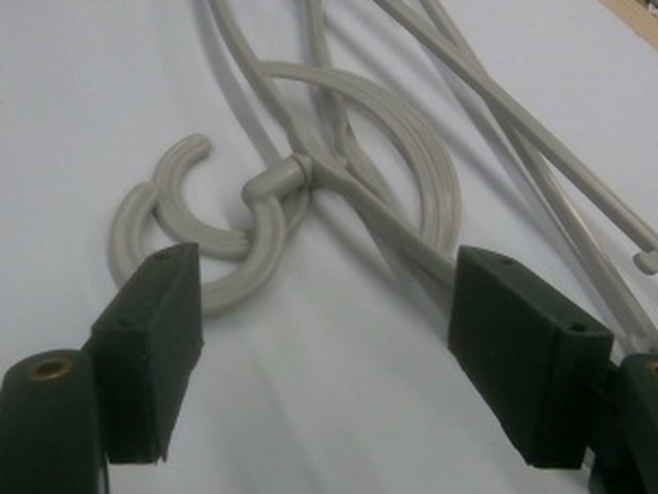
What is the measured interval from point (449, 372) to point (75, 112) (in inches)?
7.57

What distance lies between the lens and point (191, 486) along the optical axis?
14.5 cm

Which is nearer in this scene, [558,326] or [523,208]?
[558,326]

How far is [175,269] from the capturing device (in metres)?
0.084

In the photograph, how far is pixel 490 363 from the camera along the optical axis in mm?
91

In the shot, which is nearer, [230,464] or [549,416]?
[549,416]

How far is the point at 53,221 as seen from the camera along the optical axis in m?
0.173

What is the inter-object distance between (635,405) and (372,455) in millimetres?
115

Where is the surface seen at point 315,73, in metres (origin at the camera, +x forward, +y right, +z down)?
(0.241, -0.007, -0.088)

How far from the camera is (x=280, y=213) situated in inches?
7.62

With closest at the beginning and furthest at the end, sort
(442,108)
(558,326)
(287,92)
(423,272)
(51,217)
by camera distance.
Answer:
1. (558,326)
2. (51,217)
3. (423,272)
4. (287,92)
5. (442,108)

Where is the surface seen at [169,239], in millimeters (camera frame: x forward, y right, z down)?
(184, -64, -3)

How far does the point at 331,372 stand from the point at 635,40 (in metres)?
0.350

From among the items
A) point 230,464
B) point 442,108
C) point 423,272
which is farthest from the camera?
point 442,108

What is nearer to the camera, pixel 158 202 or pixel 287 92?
pixel 158 202

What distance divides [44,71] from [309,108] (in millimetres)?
126

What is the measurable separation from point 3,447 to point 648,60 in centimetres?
42.8

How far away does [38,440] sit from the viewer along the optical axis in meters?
0.050

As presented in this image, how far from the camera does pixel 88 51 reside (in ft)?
0.719

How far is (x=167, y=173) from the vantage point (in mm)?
194

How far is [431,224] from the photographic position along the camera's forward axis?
8.74 inches

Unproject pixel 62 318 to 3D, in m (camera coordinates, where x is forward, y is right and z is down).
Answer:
(0.158, -0.093, 0.025)

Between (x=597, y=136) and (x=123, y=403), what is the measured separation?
0.305 meters
